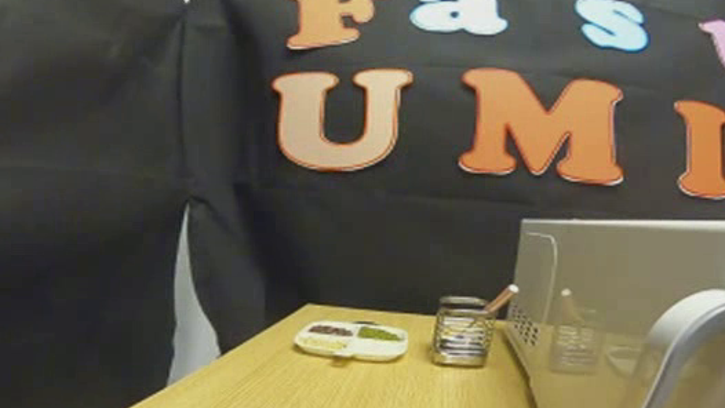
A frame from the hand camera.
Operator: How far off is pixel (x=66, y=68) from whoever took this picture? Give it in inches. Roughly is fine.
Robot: 29 inches
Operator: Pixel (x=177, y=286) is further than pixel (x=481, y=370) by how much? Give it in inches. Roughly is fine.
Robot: 21 inches
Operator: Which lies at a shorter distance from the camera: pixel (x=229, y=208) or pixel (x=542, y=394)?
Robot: pixel (x=542, y=394)
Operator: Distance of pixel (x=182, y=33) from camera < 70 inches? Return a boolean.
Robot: true
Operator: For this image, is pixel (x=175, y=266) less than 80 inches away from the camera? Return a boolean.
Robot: true
